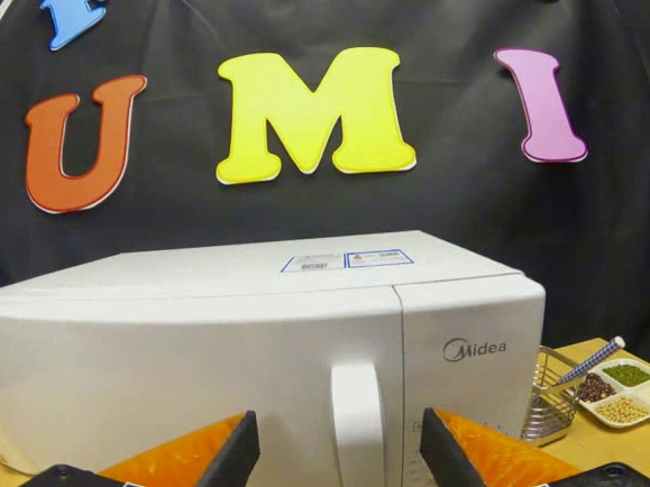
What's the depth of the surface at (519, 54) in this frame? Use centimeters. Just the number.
57.0

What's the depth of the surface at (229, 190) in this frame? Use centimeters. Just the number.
58.6

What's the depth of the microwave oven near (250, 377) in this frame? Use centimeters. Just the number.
13.7

